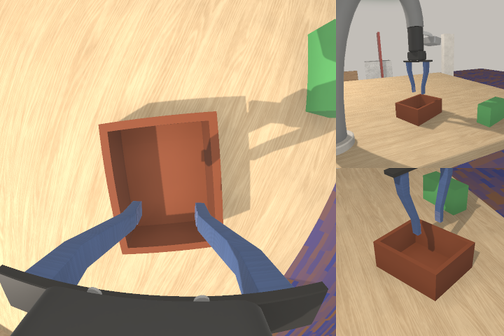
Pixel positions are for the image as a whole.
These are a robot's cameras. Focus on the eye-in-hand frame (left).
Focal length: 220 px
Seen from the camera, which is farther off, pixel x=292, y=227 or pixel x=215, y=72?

pixel x=292, y=227

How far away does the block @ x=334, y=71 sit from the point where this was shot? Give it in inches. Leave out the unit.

6.7

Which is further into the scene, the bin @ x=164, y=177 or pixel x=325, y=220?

pixel x=325, y=220

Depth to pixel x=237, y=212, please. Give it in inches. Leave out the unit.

10.4

